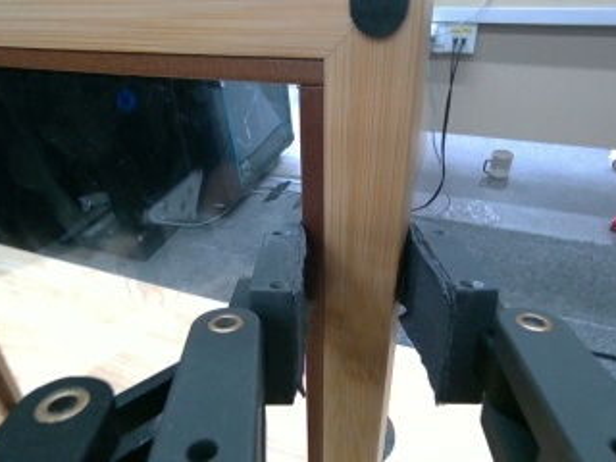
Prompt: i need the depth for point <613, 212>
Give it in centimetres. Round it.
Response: roughly 151 cm

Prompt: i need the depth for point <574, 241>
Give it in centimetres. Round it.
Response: roughly 141 cm

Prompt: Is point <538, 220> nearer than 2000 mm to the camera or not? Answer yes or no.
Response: yes

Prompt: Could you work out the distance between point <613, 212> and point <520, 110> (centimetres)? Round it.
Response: roughly 61 cm

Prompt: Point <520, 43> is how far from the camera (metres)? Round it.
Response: roughly 1.16 m

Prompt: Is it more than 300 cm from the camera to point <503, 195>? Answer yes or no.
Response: no

